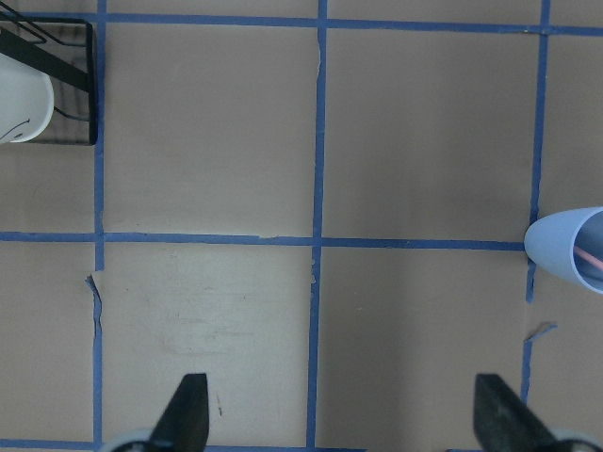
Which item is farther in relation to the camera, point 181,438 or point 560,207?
point 560,207

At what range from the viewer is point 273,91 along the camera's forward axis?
475mm

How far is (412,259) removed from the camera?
0.485 m

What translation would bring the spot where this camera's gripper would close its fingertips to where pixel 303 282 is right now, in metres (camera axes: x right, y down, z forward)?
(-0.013, 0.003, 0.325)

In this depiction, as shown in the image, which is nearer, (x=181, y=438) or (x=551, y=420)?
(x=181, y=438)

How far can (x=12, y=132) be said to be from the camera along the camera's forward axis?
14.40 inches

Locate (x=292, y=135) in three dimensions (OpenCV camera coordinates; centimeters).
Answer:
(-1.3, -10.1, 47.7)

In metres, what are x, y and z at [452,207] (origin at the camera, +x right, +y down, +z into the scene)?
(0.164, -0.022, 0.482)

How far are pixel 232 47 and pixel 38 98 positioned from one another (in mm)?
198

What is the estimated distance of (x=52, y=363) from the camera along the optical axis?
1.600ft

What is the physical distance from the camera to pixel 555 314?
489 millimetres

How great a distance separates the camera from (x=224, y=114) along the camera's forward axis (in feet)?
1.561

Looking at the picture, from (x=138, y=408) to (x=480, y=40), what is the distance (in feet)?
1.821

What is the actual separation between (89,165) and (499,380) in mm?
466

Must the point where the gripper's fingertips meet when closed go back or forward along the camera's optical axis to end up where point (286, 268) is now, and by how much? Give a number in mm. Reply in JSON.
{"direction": "forward", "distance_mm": 324}

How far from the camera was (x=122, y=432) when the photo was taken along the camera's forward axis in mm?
492

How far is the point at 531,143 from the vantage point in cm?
47.9

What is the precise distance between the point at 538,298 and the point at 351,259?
21.4cm

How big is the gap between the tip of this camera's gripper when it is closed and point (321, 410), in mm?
364

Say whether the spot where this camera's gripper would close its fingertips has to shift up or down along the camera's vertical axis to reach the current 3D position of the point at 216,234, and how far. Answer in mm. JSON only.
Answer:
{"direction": "up", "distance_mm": 50}

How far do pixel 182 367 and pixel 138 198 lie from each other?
0.195 m

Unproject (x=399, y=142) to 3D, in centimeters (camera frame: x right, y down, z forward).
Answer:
(10.4, -9.3, 47.8)

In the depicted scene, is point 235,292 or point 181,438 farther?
point 235,292

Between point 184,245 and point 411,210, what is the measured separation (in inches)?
9.97

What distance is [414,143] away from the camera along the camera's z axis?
478 mm
